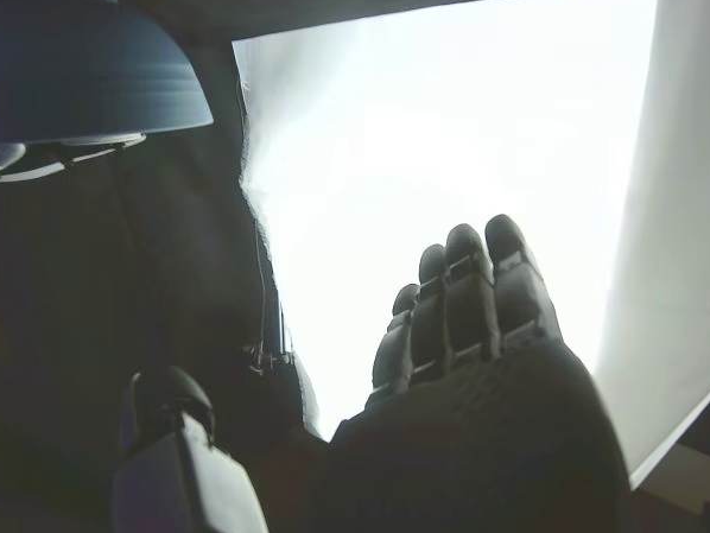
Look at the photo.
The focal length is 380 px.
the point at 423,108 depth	30.7 centimetres.
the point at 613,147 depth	22.0 centimetres.
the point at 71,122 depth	17.7 centimetres.
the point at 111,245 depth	60.4 centimetres.
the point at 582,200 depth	24.7 centimetres.
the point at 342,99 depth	36.5 centimetres.
